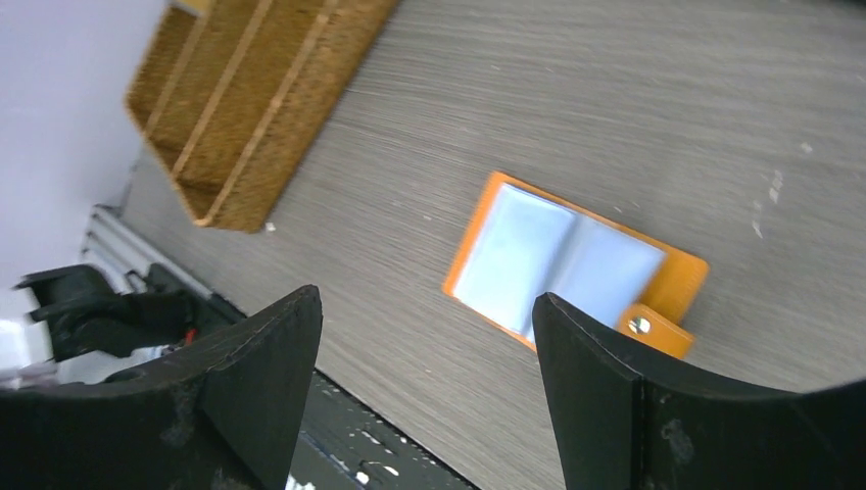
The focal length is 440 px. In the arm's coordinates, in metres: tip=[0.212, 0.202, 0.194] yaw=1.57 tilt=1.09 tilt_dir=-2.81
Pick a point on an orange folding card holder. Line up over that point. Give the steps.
Orange folding card holder: at (669, 295)
Going straight down, the gripper lands at: (571, 298)
Error right in the image ≈ 0.062 m
Error up in the image ≈ 0.002 m
Image right, in the arm's axes = (cos(yaw), sin(yaw)) = (cos(1.57), sin(1.57)) = (0.001, 1.000)
Image up, in the arm's axes = (-sin(yaw), cos(yaw)) = (-1.000, 0.001)
Move = error right × image right + error up × image up = 0.062 × (0.001, 1.000) + 0.002 × (-1.000, 0.001) = (-0.002, 0.062) m
Target = tip + move = (0.212, 0.202) + (-0.002, 0.062) = (0.210, 0.264) m
Distance to move = √((-0.002)² + 0.062²) = 0.062 m
Lined up before the move (within 0.02 m)? 0.062 ≥ 0.02, so no
